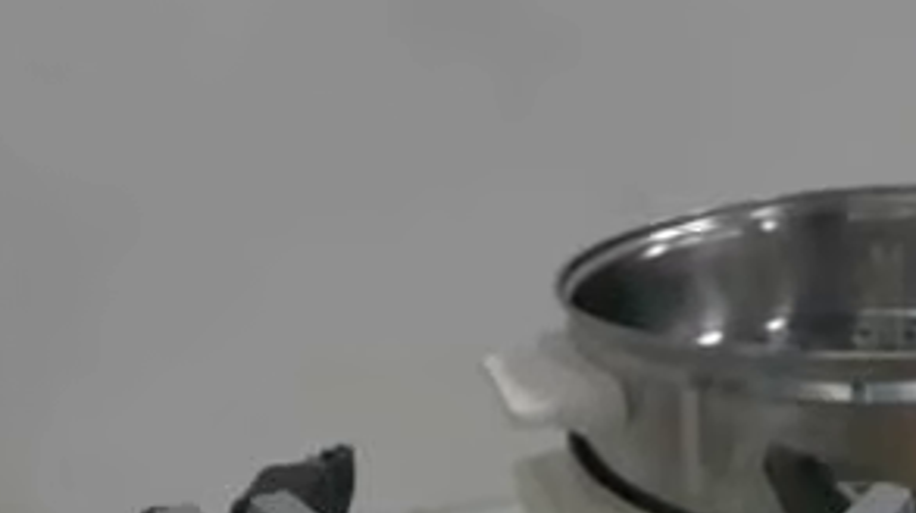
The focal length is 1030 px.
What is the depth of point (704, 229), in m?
0.559
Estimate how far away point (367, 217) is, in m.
0.705
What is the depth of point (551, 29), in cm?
70.3
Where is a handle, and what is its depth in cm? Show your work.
Location: (558, 395)
Opposite edges: (505, 409), (601, 372)
Apparent size = sqrt((601 - 505)^2 + (409 - 372)^2) = 103 px
Real size ≈ 4.1 cm
Distance = focal length * real size / apparent size = 1030 * 4.1 / 103 = 41.0 cm
